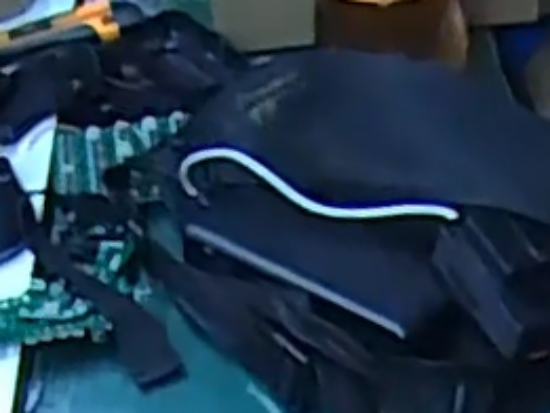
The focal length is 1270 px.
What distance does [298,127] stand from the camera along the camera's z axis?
28.32 inches

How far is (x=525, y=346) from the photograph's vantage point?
1.925ft

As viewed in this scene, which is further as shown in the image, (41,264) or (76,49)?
(76,49)

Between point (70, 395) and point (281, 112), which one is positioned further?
point (281, 112)

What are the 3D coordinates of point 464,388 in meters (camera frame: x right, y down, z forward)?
(0.089, 0.085, 0.593)

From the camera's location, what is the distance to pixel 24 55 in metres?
0.871

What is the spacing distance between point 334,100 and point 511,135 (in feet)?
0.357

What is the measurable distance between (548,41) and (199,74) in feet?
0.833

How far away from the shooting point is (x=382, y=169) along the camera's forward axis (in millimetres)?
664

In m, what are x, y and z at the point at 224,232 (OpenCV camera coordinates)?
(-0.027, 0.014, 0.686)

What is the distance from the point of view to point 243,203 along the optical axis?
69.5 cm

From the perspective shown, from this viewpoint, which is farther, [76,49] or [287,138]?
[76,49]

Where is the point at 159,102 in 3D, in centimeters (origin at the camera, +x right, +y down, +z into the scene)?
(-7.5, -6.8, 82.2)

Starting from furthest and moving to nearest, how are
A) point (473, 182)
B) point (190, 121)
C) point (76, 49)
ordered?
point (76, 49)
point (190, 121)
point (473, 182)

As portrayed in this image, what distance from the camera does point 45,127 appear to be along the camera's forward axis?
807 mm

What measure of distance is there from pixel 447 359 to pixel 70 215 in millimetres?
249

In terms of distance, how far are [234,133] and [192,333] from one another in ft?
0.462

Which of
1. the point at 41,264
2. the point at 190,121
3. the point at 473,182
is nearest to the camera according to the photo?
the point at 473,182

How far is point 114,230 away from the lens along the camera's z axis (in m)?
0.714

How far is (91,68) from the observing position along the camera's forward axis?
2.808ft

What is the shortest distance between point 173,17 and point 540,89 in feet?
0.880

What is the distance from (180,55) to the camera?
0.875 metres
